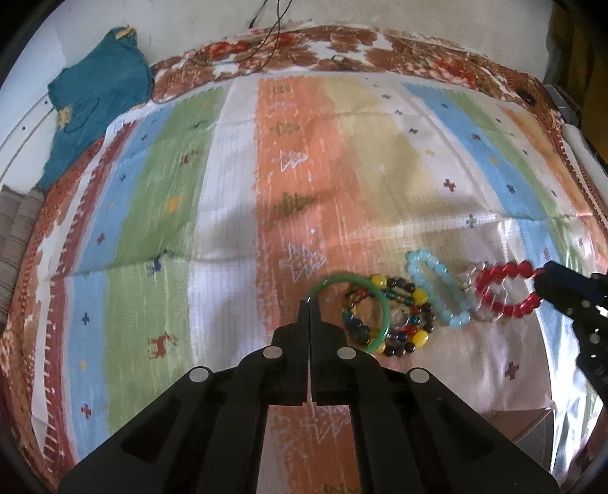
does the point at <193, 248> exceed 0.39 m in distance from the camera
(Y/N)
N
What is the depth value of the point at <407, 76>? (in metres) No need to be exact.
about 0.43 m
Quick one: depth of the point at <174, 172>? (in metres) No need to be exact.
about 0.26 m
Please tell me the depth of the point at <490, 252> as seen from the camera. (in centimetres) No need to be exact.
about 20 cm
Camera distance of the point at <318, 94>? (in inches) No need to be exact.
about 14 in
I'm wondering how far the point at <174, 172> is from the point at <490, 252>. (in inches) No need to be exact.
about 16 in
